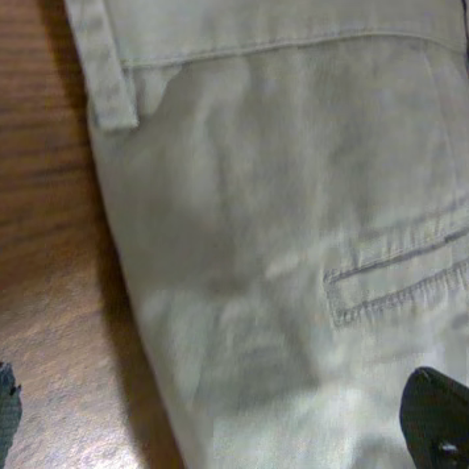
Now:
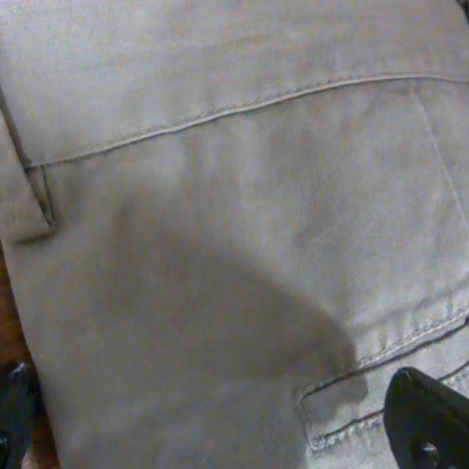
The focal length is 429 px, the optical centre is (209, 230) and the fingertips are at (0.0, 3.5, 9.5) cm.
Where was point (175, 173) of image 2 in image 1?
[242, 89]
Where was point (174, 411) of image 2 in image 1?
[235, 283]
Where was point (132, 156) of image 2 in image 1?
[208, 69]
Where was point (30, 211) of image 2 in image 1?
[123, 107]
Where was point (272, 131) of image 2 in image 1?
[318, 64]
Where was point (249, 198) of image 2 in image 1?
[299, 117]
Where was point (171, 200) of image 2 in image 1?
[238, 112]
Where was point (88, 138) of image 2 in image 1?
[174, 49]
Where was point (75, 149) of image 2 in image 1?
[162, 57]
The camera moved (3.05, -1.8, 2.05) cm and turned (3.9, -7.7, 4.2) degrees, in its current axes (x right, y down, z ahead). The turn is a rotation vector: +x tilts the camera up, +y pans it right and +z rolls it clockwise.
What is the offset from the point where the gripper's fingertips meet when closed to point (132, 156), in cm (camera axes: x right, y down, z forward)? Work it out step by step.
Same point in image 1: (208, 69)
Lens distortion: small
With the camera's turn undone = (208, 69) rotated by (-3.9, 7.7, -4.2) degrees = (255, 99)
Parallax in x = 255 − 132 = 123 px
Pixels from centre = 255 − 209 = 46 px
Depth = (focal length × move right − pixels from centre × move ahead) / parallax = (429 × 3.05 − 46 × 2.05) / 123 = (1308.45 − 94.3) / 123 = 1214.15 / 123 = 9.9 cm
Right of the camera = (x − centre x) × depth / focal length = (132 − 209) × 9.9 / 429 = -1.8 cm
Down from the camera = (y − centre y) × depth / focal length = (156 − 230) × 9.9 / 429 = -1.7 cm
Offset = (right, down, depth) − fingertips = (-1.8, -1.7, 9.9) − (0.0, 3.5, 9.5) = (-1.8, -5.2, 0.4) cm
Between the fingers? no
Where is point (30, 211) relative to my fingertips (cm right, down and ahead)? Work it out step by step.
Same point in image 1: (123, 107)
Lens distortion: small
With the camera's turn undone = (123, 107) rotated by (-3.9, 7.7, -4.2) degrees = (175, 144)
Parallax in x = 175 − 30 = 145 px
Pixels from centre = 175 − 209 = -34 px
Depth = (focal length × move right − pixels from centre × move ahead) / parallax = (429 × 3.05 − (-34) × 2.05) / 145 = (1308.45 − (-69.7)) / 145 = 1378.15 / 145 = 9.5 cm
Right of the camera = (x − centre x) × depth / focal length = (30 − 209) × 9.5 / 429 = -4.0 cm
Down from the camera = (y − centre y) × depth / focal length = (211 − 230) × 9.5 / 429 = -0.4 cm
Offset = (right, down, depth) − fingertips = (-4.0, -0.4, 9.5) − (0.0, 3.5, 9.5) = (-4.0, -3.9, 0.0) cm
Between the fingers? no
